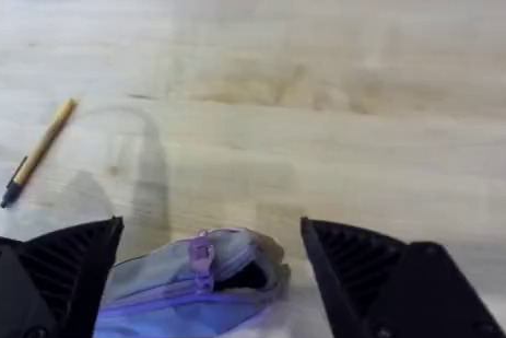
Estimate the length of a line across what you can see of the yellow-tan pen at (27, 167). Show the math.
True size ≈ 14.7 cm
Edges: (1, 207), (72, 99)
Size in pixels = √((72 - 1)² + (207 - 99)²) = 129 px
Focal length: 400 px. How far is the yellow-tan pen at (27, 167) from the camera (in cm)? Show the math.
Depth = focal length × true size / size in pixels = 400 × 14.7 / 129 = 45.6 cm
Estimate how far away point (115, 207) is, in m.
0.417
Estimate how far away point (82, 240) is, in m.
0.159
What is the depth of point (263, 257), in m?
0.335
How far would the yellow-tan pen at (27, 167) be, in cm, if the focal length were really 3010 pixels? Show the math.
Depth = focal length × true size / size in pixels = 3010 × 14.7 / 129 = 343.0 cm
